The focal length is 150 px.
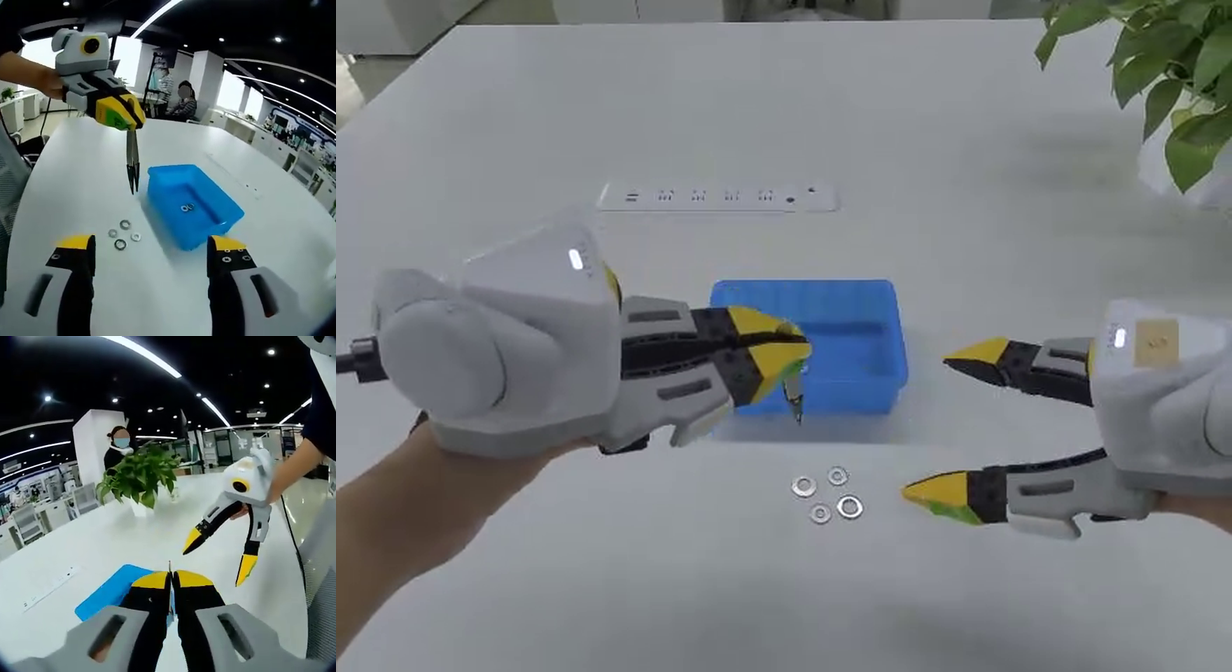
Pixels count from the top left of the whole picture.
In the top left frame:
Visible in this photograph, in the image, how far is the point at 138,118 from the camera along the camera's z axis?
0.463ft

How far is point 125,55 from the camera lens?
10.639ft

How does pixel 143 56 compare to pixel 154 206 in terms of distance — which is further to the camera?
pixel 143 56

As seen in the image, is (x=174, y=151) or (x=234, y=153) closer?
(x=174, y=151)

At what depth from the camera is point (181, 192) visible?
32.2 centimetres

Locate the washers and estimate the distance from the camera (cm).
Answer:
(120, 241), 18.8 cm

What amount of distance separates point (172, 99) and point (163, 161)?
2.330m

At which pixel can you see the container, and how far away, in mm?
(209,218), 270 mm

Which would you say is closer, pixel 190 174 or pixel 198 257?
pixel 198 257

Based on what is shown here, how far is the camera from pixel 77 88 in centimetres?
12.6

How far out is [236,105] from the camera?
513.8 cm

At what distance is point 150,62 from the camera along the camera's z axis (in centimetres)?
365.1

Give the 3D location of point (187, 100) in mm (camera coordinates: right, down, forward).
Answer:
(318, -1048, 2128)

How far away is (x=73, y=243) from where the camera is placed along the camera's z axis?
0.236ft

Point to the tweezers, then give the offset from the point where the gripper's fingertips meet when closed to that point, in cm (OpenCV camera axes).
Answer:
[132,164], offset (-3.2, -6.8, 4.3)

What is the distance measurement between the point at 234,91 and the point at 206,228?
19.823 feet

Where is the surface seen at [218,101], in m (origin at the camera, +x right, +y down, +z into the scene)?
(1.822, -2.335, 4.690)

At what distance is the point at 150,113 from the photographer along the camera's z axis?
2.348 m

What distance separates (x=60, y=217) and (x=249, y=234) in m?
0.356

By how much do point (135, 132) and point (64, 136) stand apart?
0.451 meters
